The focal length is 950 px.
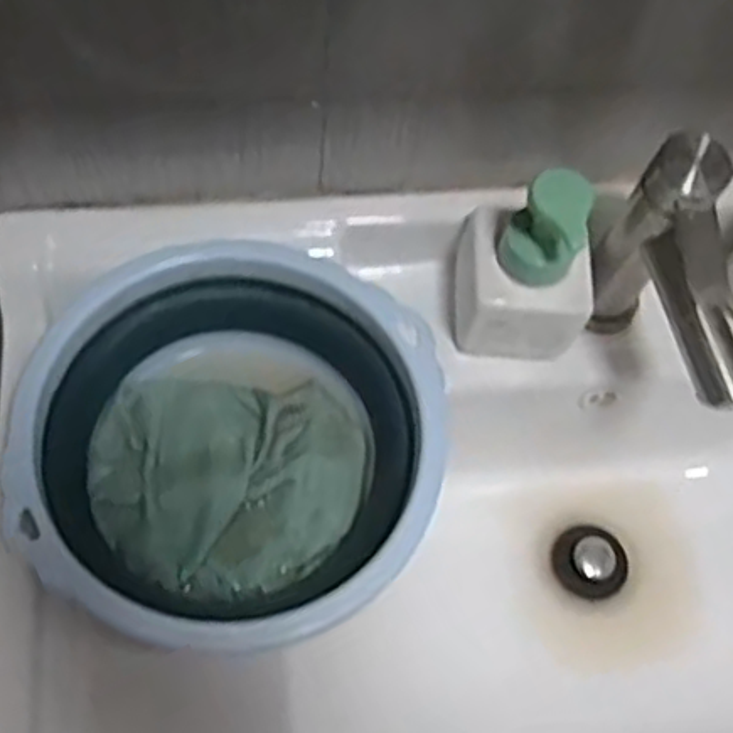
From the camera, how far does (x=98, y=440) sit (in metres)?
0.570

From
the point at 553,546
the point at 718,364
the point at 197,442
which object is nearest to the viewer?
the point at 718,364

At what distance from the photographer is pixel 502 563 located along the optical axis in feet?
2.445

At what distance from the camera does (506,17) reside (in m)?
0.618

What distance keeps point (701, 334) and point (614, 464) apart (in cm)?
21.5

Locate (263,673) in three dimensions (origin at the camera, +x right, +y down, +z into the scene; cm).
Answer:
(-5.9, 17.6, 55.6)

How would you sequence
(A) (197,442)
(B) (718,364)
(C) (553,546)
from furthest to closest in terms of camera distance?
1. (C) (553,546)
2. (A) (197,442)
3. (B) (718,364)

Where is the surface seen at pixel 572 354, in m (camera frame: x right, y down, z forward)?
(0.142, -0.009, 0.667)

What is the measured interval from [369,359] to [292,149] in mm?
140

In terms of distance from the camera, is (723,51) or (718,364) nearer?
(718,364)

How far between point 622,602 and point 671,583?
3.8cm

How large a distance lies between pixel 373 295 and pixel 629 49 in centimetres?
25.5

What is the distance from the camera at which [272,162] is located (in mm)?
599

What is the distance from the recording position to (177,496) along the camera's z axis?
573mm

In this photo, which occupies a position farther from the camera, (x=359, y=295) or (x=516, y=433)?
(x=516, y=433)

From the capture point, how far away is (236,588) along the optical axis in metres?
0.559

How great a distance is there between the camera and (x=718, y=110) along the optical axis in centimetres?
65.6

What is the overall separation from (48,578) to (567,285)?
34.5 cm

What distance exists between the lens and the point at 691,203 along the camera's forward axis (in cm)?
51.9

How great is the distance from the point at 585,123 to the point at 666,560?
32.9 centimetres

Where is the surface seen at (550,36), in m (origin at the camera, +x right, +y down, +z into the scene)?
(0.122, -0.220, 0.630)

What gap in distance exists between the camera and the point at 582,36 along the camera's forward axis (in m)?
0.633

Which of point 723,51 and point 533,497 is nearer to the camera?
point 723,51
